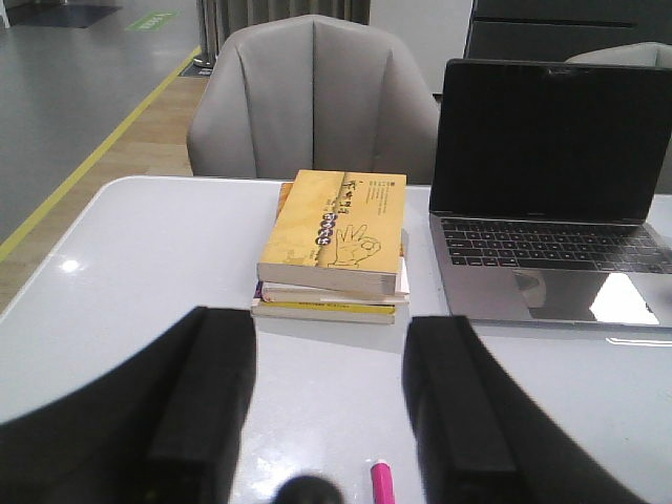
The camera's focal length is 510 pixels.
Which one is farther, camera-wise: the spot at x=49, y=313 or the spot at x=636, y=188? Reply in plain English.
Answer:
The spot at x=636, y=188 is more distant.
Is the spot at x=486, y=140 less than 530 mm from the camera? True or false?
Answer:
false
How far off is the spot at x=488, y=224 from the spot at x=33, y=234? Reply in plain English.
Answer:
~1870 mm
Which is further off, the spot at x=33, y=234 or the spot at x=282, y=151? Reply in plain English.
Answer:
It would be the spot at x=33, y=234.
